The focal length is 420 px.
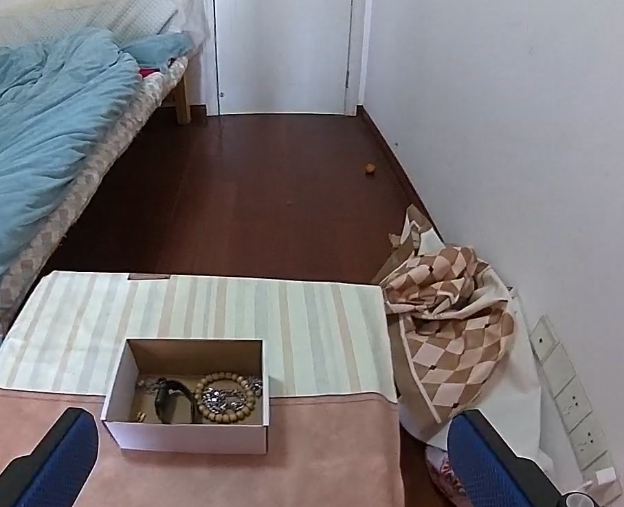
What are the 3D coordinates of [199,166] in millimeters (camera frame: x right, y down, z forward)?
(-530, -423, 1956)

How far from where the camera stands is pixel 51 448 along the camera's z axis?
7.7cm

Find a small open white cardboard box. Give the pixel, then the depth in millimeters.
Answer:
[186, 436], 408 millimeters

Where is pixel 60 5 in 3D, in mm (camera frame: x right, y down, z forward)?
(-1385, -1477, 1812)

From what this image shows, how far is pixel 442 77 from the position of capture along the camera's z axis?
53.82 inches

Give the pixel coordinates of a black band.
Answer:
(165, 395)

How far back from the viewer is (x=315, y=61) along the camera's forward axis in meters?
2.37

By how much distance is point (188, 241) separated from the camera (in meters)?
1.49

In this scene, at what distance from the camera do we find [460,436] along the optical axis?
10.1cm

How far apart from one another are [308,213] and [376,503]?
1349 millimetres

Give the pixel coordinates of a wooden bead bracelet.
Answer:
(227, 405)

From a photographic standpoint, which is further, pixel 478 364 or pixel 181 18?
pixel 181 18

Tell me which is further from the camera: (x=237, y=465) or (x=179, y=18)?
(x=179, y=18)

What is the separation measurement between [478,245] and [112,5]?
216.7 centimetres

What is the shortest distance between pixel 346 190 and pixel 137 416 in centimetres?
151.4

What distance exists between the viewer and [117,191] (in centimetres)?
175.4

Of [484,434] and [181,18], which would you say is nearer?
[484,434]

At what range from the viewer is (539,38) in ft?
2.59

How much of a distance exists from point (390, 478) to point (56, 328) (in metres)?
0.52

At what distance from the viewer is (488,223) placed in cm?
112.1
